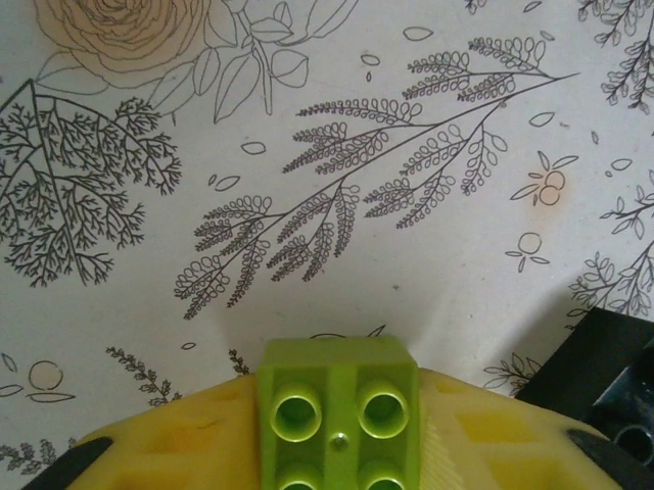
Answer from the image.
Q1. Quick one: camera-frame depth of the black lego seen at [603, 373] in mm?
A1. about 82 mm

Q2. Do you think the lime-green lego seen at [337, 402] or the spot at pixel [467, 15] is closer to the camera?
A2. the lime-green lego seen at [337, 402]

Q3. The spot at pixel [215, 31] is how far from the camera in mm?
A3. about 92 mm

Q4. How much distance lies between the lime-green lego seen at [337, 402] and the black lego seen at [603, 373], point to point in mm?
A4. about 56 mm

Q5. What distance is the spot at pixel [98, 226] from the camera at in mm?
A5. about 92 mm

